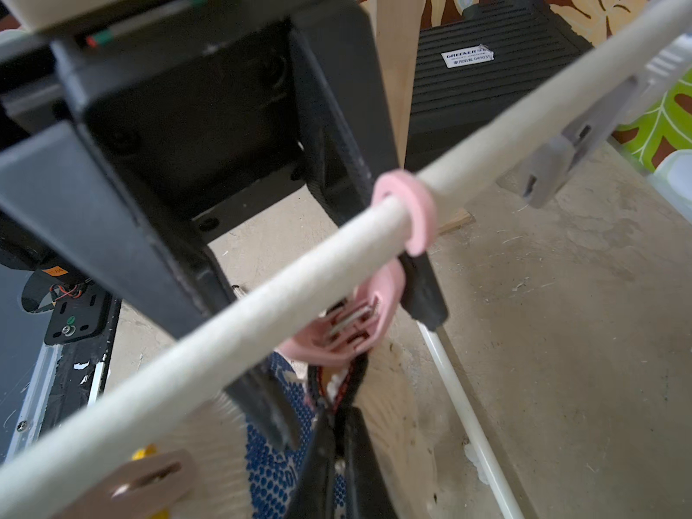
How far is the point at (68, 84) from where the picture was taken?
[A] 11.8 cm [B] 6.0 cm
B
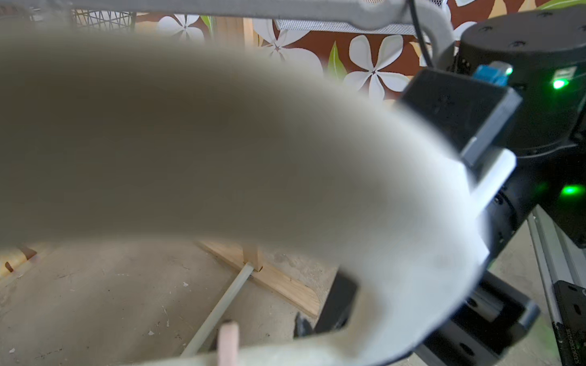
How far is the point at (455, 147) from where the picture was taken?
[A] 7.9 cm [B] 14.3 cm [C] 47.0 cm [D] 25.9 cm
A
